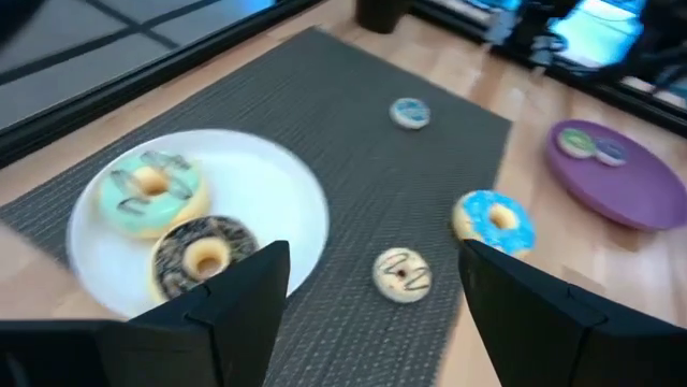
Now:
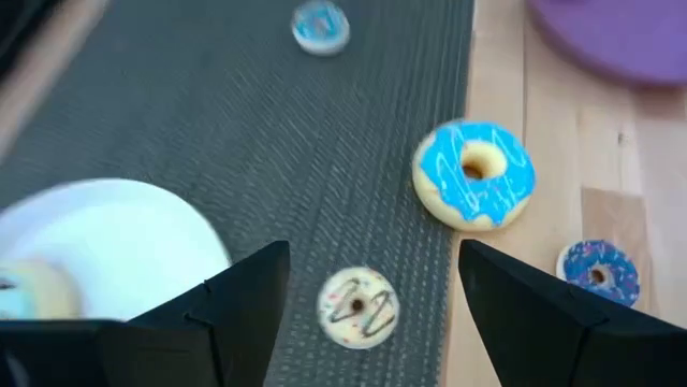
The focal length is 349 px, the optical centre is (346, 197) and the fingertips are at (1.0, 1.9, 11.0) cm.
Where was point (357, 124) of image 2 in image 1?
[422, 174]
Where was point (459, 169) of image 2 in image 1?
[487, 216]
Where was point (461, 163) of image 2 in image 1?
[488, 214]
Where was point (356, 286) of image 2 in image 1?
[406, 258]
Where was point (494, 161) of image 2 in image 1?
[511, 220]
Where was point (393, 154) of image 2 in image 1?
[441, 199]
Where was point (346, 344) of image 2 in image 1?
[389, 291]
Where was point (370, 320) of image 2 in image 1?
[411, 281]
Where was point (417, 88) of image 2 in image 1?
[466, 169]
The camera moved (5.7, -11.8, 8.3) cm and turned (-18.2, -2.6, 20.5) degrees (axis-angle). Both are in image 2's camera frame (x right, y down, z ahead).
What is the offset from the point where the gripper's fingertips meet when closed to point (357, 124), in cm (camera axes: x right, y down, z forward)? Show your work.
Same point in image 1: (422, 174)
Lens distortion: small
Without the rotation = (422, 174) rotated by (18.2, 2.6, -20.5) degrees = (411, 26)
Disparity in y = 26 - 124 = -98 px
Pixels from centre = 26 - 197 = -171 px
Depth = (focal length · move down - pixels from centre · move ahead) / disparity = (349 · (-11.8) - (-171) · 8.3) / (-98) = (-4118.2 - (-1419.3)) / (-98) = -2698.9 / (-98) = 27.5 cm
Right of the camera = (x - centre x) · depth / focal length = (357 - 346) · 27.5 / 349 = 0.9 cm
Down from the camera = (y - centre y) · depth / focal length = (124 - 197) · 27.5 / 349 = -5.8 cm
Offset = (right, down, depth) - fingertips = (0.9, -5.8, 27.5) - (1.0, 1.9, 11.0) = (-0.1, -7.7, 16.5) cm
Between the fingers? no
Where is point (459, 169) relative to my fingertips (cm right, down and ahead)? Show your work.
Same point in image 1: (487, 216)
Lens distortion: small
Without the rotation = (487, 216) rotated by (18.2, 2.6, -20.5) degrees = (491, 46)
Disparity in y = 46 - 169 = -123 px
Pixels from centre = 46 - 197 = -151 px
Depth = (focal length · move down - pixels from centre · move ahead) / disparity = (349 · (-11.8) - (-151) · 8.3) / (-123) = (-4118.2 - (-1253.3)) / (-123) = -2864.9 / (-123) = 23.3 cm
Right of the camera = (x - centre x) · depth / focal length = (459 - 346) · 23.3 / 349 = 7.5 cm
Down from the camera = (y - centre y) · depth / focal length = (169 - 197) · 23.3 / 349 = -1.9 cm
Offset = (right, down, depth) - fingertips = (7.5, -1.9, 23.3) - (1.0, 1.9, 11.0) = (6.5, -3.8, 12.3) cm
Between the fingers? no
